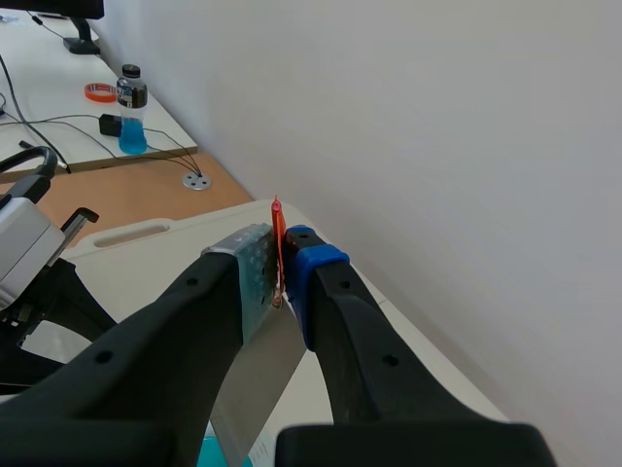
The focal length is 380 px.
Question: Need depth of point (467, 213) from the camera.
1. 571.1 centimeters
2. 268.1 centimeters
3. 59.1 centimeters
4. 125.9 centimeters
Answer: 3

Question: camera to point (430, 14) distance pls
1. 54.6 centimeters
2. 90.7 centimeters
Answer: 1

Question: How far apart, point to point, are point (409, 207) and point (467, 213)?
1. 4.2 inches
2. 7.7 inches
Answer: 1

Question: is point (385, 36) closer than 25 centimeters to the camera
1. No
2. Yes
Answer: 1

